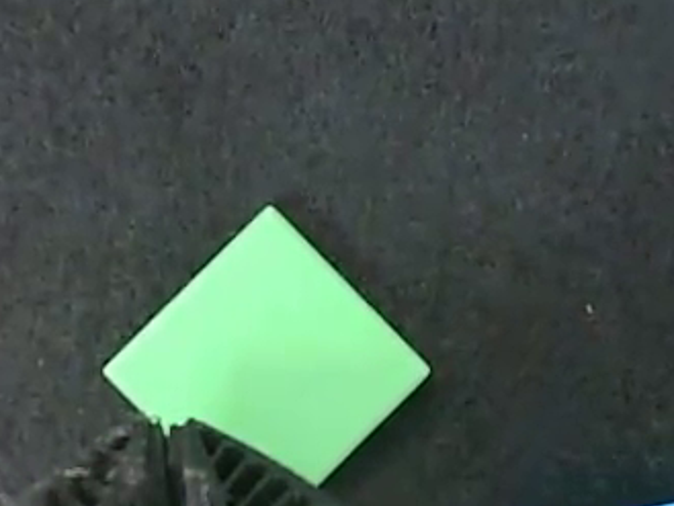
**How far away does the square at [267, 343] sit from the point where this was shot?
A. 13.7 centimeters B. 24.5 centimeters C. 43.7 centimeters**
A. 13.7 centimeters

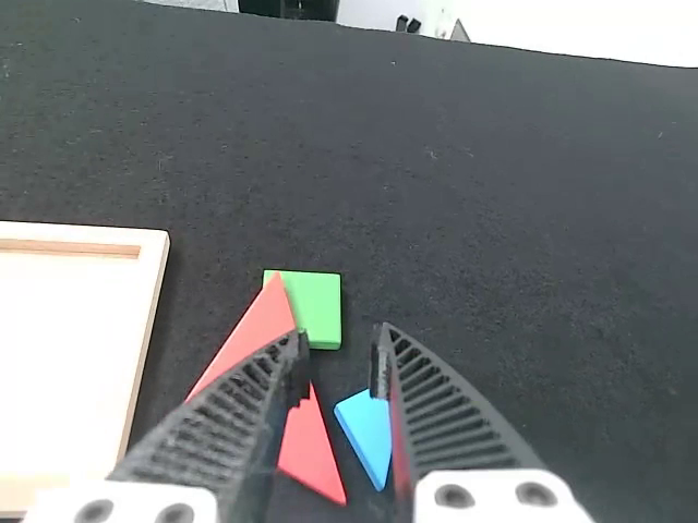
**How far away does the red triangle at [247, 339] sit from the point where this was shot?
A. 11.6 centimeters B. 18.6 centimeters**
B. 18.6 centimeters

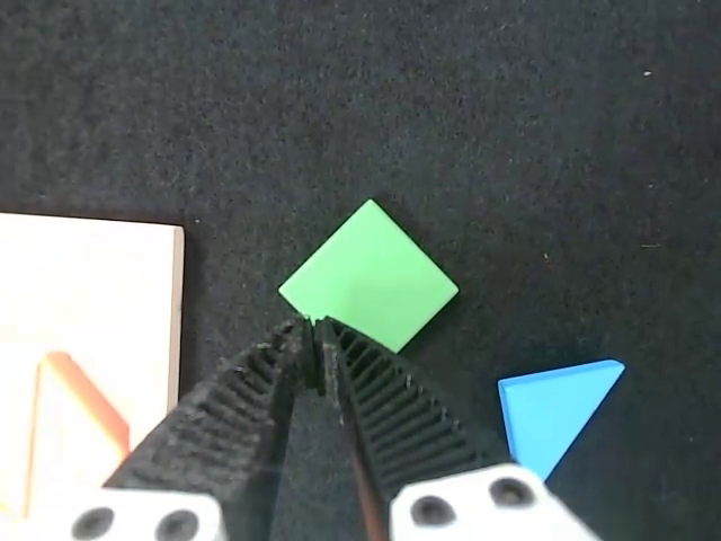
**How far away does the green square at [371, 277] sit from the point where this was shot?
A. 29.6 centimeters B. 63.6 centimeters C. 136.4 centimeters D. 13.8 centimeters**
D. 13.8 centimeters

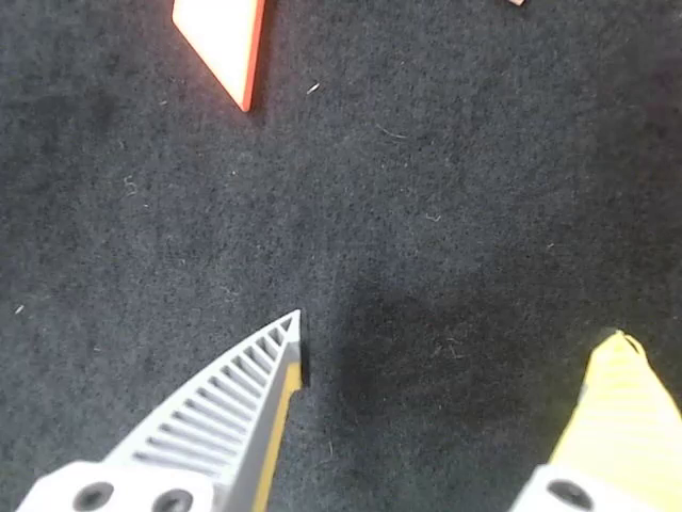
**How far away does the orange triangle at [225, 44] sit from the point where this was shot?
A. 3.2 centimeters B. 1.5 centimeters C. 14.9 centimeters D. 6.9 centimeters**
C. 14.9 centimeters

